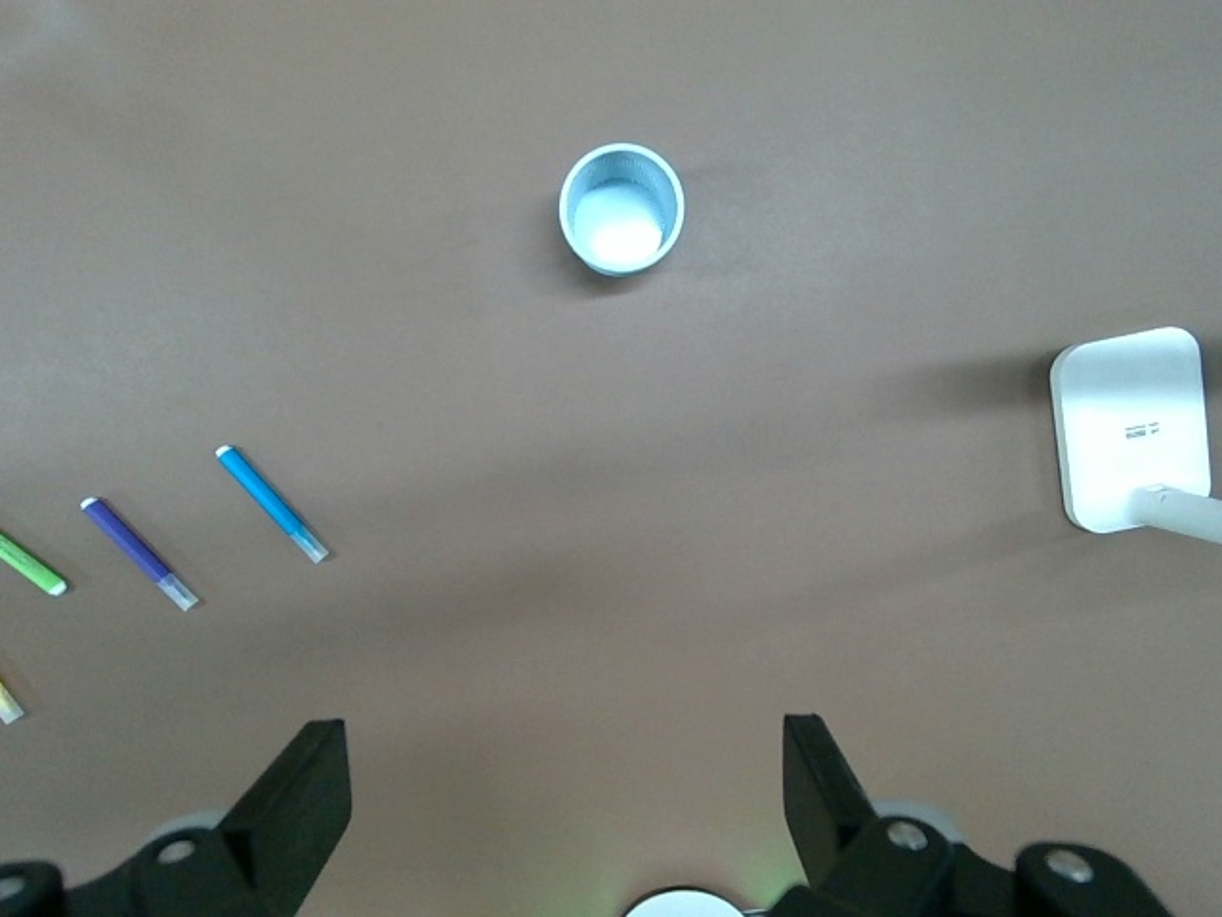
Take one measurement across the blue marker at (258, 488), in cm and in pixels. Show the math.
Real size ≈ 13.2 cm
Opposite edges: (220, 447), (322, 558)
Apparent size = √((322 - 220)² + (558 - 447)²) = 151 px
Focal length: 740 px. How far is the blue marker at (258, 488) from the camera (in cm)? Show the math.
Distance = focal length × real size / apparent size = 740 × 13.2 / 151 = 64.7 cm
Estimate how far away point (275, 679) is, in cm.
69.3
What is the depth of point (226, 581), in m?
0.679
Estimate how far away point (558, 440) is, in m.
0.654
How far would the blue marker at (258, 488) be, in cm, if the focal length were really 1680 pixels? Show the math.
Distance = focal length × real size / apparent size = 1680 × 13.2 / 151 = 146.9 cm
